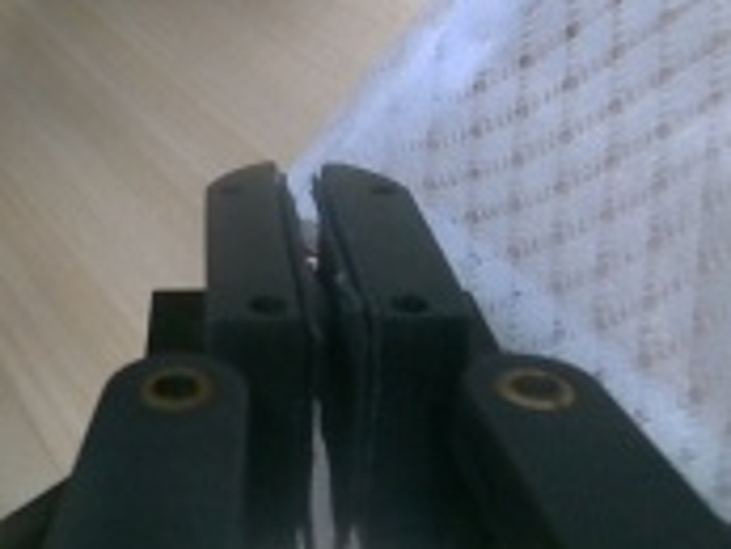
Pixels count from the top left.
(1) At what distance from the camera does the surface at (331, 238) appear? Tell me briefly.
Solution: Seen from the camera, the surface at (331, 238) lies at a depth of 9.0 centimetres.
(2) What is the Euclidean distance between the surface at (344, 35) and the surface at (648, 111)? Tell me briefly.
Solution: From the surface at (344, 35) to the surface at (648, 111) it is 5.4 centimetres.
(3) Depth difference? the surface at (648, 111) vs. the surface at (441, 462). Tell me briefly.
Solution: Measured from the camera, the surface at (648, 111) sits behind the surface at (441, 462) by 5.2 centimetres.
